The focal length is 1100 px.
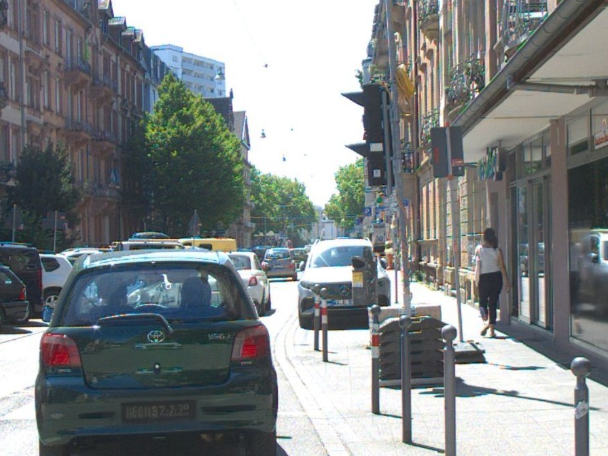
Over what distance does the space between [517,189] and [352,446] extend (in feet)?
29.7

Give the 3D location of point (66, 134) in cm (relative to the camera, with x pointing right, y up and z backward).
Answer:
(-1508, 566, -6907)

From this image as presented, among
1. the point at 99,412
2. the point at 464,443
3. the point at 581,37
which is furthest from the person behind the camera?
the point at 581,37

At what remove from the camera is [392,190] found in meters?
45.7

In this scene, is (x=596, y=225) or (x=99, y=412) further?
(x=596, y=225)

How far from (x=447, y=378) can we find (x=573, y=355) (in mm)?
1890

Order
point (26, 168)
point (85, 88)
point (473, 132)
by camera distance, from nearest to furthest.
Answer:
point (473, 132)
point (26, 168)
point (85, 88)

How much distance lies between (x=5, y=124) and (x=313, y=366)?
47427 millimetres

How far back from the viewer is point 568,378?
11444 mm

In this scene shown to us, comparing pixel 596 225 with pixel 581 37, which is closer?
pixel 581 37

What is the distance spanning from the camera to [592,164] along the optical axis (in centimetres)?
1162

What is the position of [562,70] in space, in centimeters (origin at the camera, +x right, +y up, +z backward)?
(248, 144, -1069)

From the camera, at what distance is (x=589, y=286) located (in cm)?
1160

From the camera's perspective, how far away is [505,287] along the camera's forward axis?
17862 mm

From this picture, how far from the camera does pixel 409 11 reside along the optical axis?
3294 cm

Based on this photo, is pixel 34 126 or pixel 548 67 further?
pixel 34 126

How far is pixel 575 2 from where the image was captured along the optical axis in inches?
318

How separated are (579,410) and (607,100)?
328cm

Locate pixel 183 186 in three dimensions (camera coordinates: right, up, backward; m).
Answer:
(-8.72, 2.85, -79.07)

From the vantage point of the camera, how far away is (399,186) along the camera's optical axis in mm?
44119

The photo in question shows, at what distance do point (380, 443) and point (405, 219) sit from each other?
33.0 meters

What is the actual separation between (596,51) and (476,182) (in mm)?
10807

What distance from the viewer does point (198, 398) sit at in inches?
272
